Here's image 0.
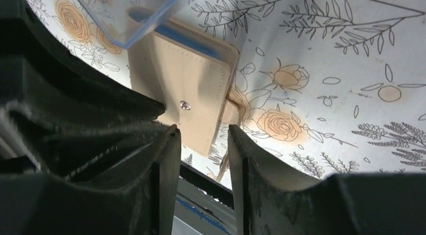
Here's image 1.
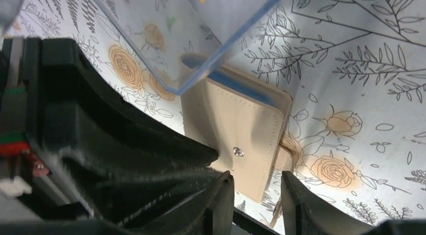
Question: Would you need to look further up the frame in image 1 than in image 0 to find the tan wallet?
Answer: no

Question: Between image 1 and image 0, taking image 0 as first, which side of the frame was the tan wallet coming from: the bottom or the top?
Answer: the top

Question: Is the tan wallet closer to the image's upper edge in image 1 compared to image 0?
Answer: no

